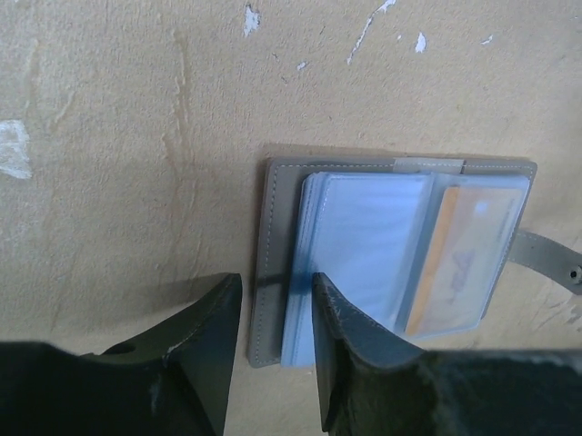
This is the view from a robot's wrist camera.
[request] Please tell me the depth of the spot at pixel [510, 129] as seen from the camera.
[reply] 18.1 centimeters
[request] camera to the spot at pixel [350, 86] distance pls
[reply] 13.8 centimeters
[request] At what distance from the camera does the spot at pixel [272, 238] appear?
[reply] 14.9 centimeters
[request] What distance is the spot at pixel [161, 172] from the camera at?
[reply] 12.2 centimeters
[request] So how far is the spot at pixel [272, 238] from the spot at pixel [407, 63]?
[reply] 9.1 centimeters
